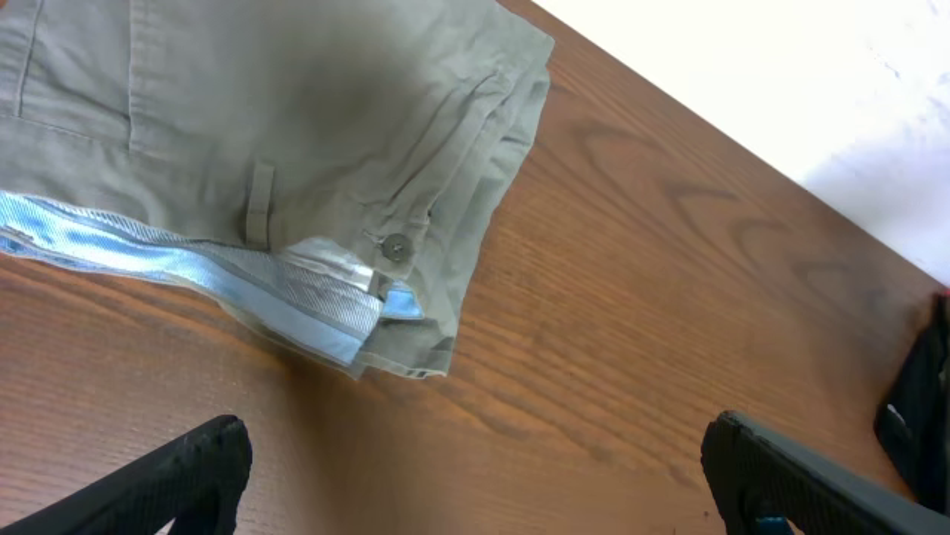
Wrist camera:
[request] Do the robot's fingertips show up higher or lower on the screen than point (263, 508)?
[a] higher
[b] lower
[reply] a
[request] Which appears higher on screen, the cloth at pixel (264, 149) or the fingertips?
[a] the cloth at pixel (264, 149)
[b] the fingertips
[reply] a
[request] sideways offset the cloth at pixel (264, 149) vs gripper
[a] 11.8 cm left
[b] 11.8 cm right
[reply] a
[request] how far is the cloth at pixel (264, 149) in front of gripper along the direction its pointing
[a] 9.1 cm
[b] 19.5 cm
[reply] b
